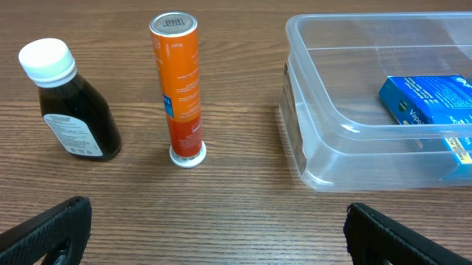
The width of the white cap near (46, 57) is 3.0 cm.
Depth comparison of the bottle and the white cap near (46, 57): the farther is the bottle.
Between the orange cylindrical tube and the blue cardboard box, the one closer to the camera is the orange cylindrical tube.
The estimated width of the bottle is 4.5 cm.
